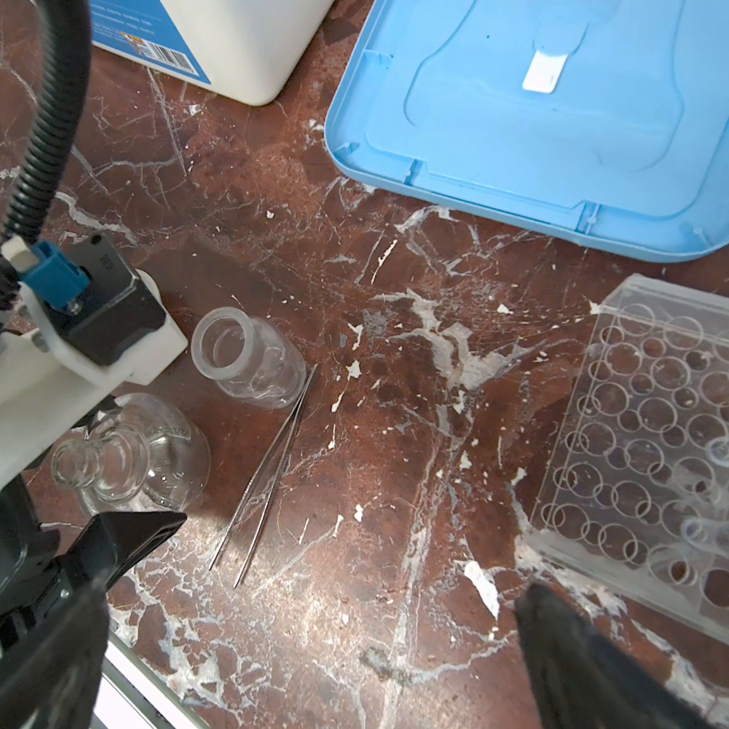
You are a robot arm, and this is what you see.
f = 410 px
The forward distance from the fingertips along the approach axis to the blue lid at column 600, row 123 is 21.6cm.
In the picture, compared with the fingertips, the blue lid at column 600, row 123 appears higher.
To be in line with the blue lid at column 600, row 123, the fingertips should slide 17.7cm right.
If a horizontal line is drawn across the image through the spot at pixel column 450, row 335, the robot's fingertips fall below it.
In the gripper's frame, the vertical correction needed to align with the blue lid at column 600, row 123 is 9.9cm up.
